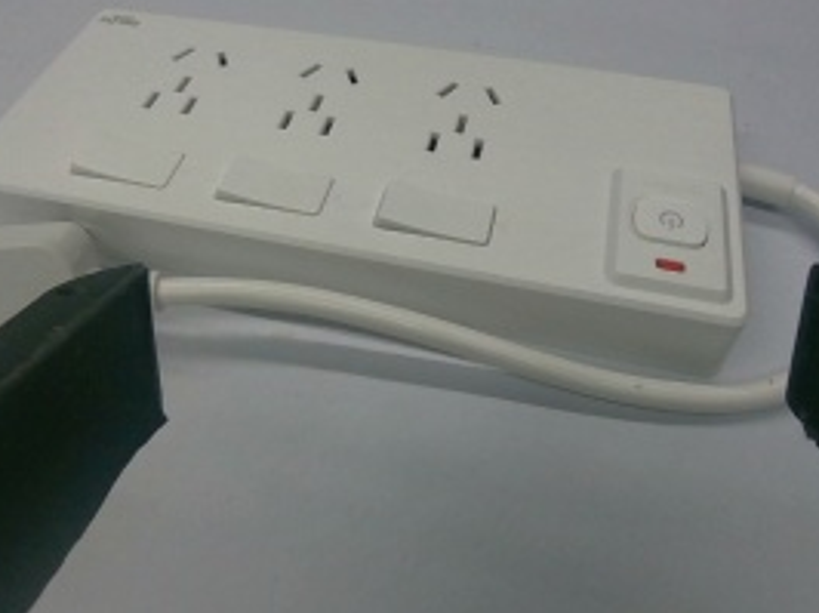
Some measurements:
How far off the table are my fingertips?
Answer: I'd estimate 2.4 in.
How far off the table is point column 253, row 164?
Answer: Its height is 1.0 in.
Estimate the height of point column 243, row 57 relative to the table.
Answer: It's 1.0 in up.
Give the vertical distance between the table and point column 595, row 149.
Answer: It's 1.0 in up.
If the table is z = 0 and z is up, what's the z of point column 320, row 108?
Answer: It's 1.0 in up.
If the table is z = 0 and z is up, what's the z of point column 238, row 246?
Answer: It's 0.8 in up.
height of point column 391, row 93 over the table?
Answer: It's 1.0 in up.
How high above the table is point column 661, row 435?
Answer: It's 0.0 in up.
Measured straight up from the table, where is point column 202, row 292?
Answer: Its height is 0.7 in.
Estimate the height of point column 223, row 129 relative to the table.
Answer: It's 1.0 in up.
